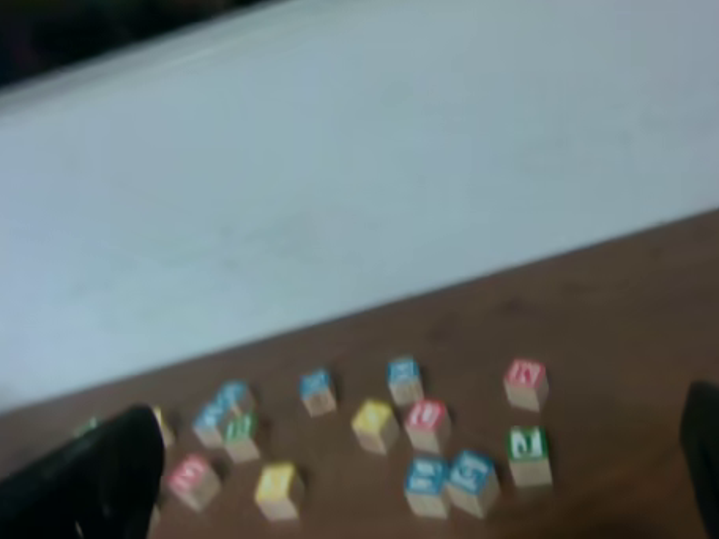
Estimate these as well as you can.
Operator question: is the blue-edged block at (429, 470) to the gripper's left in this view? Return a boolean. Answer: False
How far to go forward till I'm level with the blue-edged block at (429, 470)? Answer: 22.8 cm.
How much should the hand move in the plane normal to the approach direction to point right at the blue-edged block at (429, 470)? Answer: 1.6 cm right, then 25.7 cm down.
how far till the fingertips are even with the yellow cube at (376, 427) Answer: 28.4 cm.
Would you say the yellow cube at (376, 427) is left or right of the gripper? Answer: Left.
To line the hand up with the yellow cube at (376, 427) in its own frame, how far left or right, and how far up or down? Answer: 3.1 cm left, then 26.6 cm down.
